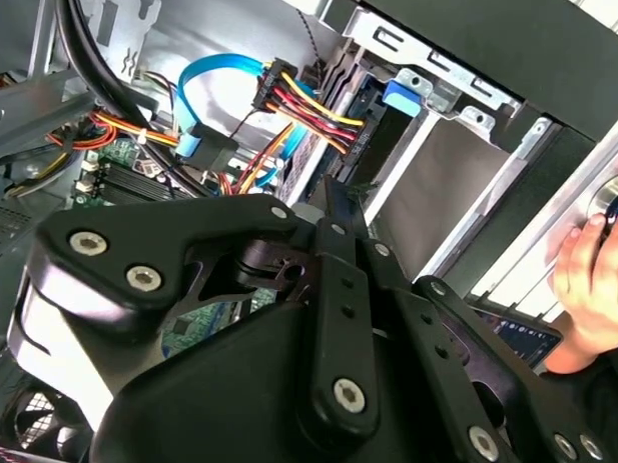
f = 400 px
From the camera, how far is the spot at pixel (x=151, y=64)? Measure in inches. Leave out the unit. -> 12.3
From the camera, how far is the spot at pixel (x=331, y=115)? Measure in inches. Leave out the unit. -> 7.0
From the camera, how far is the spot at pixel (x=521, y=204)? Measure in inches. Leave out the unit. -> 7.3
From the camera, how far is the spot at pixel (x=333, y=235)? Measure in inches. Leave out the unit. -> 4.6
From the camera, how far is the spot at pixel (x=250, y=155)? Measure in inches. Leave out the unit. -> 13.8
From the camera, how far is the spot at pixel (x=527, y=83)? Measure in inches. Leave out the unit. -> 6.3
